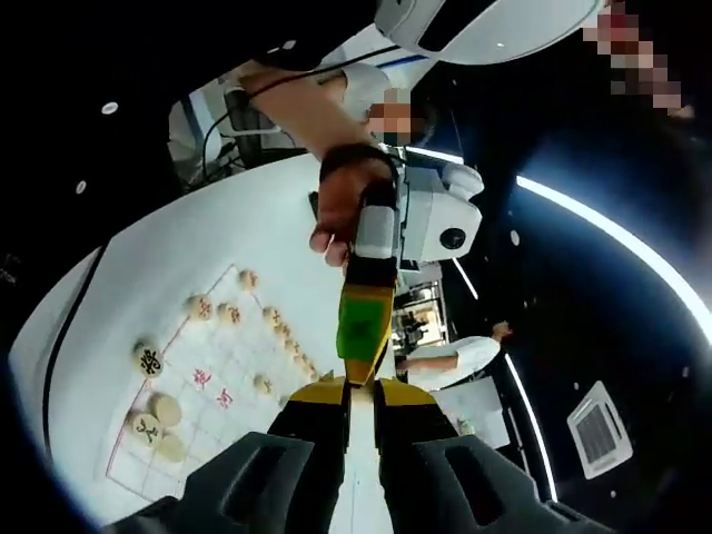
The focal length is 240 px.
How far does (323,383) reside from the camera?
9.8cm

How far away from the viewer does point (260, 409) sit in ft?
0.859

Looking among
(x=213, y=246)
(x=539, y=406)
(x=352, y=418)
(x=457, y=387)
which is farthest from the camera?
(x=457, y=387)

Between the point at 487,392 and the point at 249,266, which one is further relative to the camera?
the point at 487,392

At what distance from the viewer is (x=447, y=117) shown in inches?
140.48

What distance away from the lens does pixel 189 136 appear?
1.001 ft

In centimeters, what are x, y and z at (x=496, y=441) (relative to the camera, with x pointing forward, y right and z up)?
(264.5, 225.0, -289.0)

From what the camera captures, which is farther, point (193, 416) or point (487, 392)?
point (487, 392)

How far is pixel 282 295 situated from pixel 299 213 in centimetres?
27.1

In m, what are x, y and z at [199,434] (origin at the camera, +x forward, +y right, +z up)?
(0.153, -0.169, -0.173)

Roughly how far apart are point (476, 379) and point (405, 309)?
8.296 feet

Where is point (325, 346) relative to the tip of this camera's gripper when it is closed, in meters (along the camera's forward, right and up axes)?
(0.414, -0.100, -0.133)

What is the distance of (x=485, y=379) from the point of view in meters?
4.153

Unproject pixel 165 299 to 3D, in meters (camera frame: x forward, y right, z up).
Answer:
(0.177, -0.202, -0.032)

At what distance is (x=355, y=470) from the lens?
44.2cm

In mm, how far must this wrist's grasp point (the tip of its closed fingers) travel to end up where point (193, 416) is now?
211

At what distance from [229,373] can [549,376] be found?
12.783 feet

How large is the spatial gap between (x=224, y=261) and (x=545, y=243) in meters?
3.181

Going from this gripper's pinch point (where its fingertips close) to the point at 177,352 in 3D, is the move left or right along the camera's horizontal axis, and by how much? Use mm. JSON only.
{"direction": "left", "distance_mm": 200}

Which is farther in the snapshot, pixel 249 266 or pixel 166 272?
pixel 249 266

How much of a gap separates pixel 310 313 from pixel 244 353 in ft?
0.816

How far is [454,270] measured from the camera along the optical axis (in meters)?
5.541

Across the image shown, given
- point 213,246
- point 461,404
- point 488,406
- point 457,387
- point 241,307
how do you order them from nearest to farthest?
point 213,246 → point 241,307 → point 488,406 → point 461,404 → point 457,387

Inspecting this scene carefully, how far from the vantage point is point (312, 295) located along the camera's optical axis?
0.550 m

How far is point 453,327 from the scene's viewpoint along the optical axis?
17.581 ft

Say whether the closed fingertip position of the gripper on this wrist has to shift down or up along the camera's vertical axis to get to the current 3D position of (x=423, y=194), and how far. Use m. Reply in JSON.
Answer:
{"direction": "up", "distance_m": 0.105}

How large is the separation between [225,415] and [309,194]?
664 millimetres
